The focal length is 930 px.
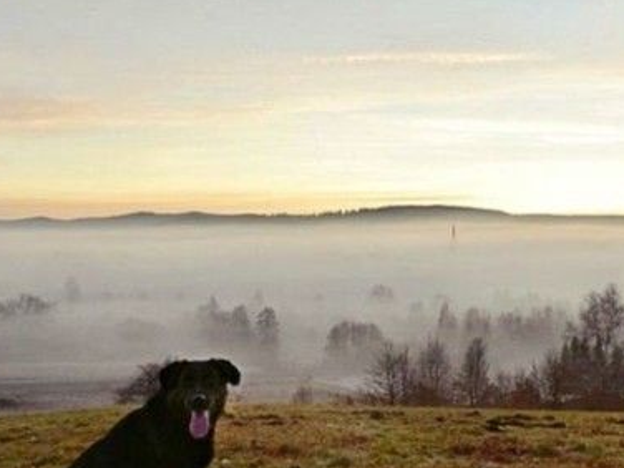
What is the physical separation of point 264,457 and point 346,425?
9.29 meters

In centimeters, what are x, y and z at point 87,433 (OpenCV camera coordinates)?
(-591, 527, 2448)

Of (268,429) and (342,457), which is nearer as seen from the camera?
(342,457)

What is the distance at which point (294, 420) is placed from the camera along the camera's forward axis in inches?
1124

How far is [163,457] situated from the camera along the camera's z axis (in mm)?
9795

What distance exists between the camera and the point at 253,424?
1077 inches

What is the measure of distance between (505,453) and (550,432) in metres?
6.51

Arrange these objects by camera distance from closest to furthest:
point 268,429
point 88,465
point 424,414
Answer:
point 88,465
point 268,429
point 424,414

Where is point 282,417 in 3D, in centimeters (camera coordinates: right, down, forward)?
(-93, 589, 2964)

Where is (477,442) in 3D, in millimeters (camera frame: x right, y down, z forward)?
(4055, 5116, 22506)

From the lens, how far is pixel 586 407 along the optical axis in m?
67.7

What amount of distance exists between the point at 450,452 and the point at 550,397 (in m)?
58.7

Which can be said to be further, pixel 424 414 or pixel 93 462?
pixel 424 414

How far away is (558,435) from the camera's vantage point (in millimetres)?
24935

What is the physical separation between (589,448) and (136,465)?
14694 mm

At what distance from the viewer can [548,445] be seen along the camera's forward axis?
2194cm

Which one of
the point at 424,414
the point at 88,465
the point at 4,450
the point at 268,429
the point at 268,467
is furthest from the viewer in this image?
the point at 424,414

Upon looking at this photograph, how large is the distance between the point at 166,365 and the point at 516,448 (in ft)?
44.1

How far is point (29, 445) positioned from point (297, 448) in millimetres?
7172

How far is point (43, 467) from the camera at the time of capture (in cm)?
1832

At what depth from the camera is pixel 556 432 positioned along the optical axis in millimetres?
26325

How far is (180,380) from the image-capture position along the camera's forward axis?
32.5ft

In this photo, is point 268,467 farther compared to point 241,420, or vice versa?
point 241,420
